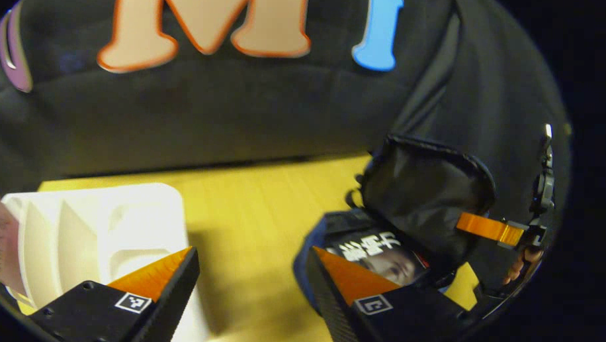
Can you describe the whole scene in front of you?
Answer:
I see a yellow surface with a white divided tray on the left and an open dark bag on the right, with a dark item showing white characters and part of a face by the bag. Behind them hangs a black backdrop with colourful letter shapes along the top. My two gripper fingers, with orange parts and square black-and-white markers, reach in from the bottom.
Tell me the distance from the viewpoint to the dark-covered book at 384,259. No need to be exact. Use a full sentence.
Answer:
The dark-covered book at 384,259 appears at a camera distance of 13 inches.
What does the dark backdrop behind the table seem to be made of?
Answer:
It seems to be made of black fabric.
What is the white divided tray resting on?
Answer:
A yellow tabletop
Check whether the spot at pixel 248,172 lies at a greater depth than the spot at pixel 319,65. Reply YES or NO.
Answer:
YES
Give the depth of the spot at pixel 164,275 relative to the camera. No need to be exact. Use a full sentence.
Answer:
The camera is separated from the spot at pixel 164,275 by 3 inches.
